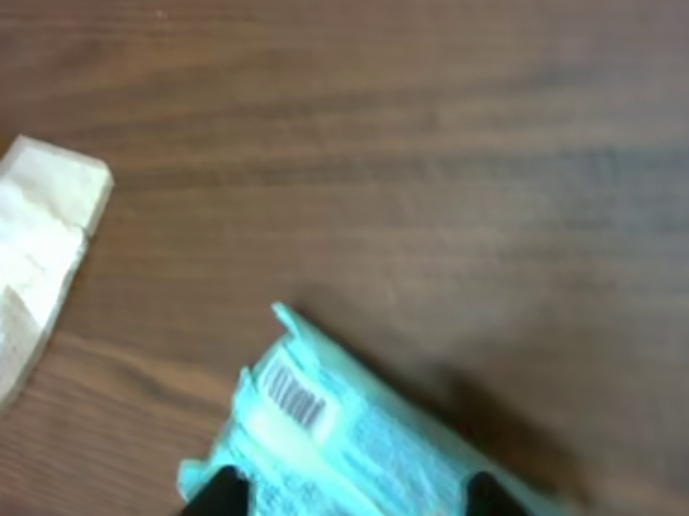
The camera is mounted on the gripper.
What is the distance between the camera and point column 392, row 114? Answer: 0.205 m
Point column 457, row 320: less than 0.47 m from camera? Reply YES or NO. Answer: YES
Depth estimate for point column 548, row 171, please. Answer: 0.187 m
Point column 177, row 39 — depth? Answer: 0.235 m
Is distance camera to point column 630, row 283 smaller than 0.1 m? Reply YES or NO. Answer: NO
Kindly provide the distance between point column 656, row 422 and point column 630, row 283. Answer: 0.042 m
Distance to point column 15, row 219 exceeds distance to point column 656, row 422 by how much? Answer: 0.066 m
